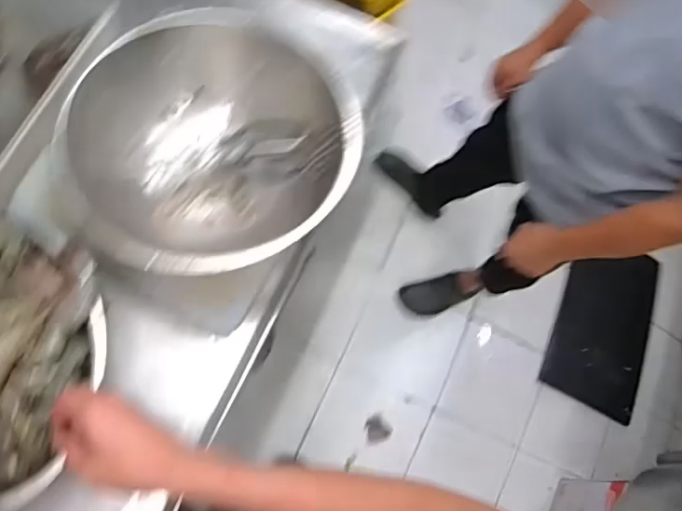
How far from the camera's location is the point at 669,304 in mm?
1796

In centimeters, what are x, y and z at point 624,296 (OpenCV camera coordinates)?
(96.7, 12.0, 176.8)

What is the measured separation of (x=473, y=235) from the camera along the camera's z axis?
172.9 cm

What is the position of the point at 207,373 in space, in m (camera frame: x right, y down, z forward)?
(-0.158, 0.142, 0.662)

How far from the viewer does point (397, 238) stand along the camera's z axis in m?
1.678

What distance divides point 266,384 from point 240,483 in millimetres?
1018

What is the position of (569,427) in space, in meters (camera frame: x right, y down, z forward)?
(0.727, 0.509, 1.621)

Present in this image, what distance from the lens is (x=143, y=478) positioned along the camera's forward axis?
1.369ft

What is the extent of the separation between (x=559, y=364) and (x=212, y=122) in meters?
1.366

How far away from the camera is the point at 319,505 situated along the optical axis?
1.362ft

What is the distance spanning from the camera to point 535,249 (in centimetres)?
91.9

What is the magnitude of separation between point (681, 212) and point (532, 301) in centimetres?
106.0

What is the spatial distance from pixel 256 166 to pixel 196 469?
1.309 feet

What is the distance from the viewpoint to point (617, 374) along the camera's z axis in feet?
5.660

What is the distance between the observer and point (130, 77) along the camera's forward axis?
0.629m

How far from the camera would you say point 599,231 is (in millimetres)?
818
